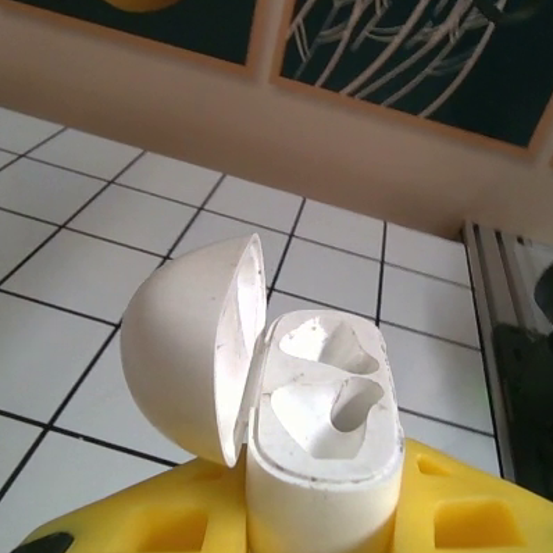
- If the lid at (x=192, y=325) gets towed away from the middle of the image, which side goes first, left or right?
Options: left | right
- left
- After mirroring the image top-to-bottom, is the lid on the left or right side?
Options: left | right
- left
